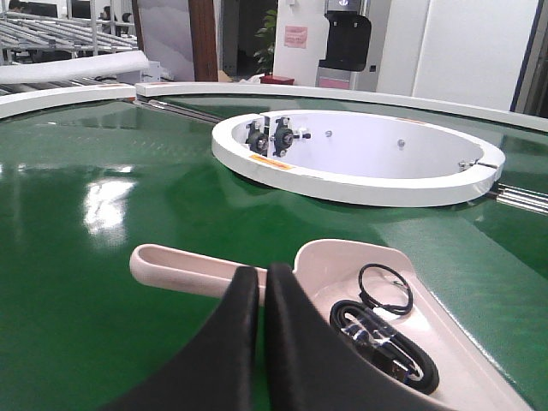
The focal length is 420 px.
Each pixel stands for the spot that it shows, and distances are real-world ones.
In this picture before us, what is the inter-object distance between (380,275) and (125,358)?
260 mm

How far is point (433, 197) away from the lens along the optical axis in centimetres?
64.3

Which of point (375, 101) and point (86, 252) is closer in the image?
point (86, 252)

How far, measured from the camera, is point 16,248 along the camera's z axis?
1.490ft

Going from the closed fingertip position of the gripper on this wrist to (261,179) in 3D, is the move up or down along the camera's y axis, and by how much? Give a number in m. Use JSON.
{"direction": "up", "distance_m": 0.043}

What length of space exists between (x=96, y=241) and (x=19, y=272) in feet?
0.281

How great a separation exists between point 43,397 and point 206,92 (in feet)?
4.382

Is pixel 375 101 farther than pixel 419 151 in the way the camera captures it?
Yes

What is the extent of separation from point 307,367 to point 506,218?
66.5cm

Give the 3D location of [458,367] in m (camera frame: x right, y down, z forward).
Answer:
(0.156, 0.143, 0.336)

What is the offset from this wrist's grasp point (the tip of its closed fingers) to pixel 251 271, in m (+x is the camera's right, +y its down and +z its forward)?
(-0.006, 0.019, 0.124)

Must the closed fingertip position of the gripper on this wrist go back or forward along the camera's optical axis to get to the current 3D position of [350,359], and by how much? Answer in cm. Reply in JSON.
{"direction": "back", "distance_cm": 4.3}

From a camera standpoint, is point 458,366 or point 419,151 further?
point 419,151

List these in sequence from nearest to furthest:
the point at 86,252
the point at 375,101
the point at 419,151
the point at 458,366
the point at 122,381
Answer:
the point at 122,381 → the point at 458,366 → the point at 86,252 → the point at 419,151 → the point at 375,101

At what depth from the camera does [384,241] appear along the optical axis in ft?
1.758

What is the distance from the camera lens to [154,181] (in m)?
0.670

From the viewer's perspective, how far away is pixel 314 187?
641 mm

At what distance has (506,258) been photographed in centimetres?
52.0

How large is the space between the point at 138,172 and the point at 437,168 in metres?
0.708

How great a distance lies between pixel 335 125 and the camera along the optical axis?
1168 millimetres

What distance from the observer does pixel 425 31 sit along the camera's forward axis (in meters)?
3.399

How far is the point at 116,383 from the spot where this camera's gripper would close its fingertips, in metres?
0.234

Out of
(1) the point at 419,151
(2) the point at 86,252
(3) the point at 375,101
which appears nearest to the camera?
(2) the point at 86,252

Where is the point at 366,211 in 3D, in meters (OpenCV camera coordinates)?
(0.154, 0.036, 0.620)

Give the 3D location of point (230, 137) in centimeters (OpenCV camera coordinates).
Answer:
(-5.9, -9.7, 82.0)

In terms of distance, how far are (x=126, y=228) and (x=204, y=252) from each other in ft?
0.358

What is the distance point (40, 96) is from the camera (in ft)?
3.455
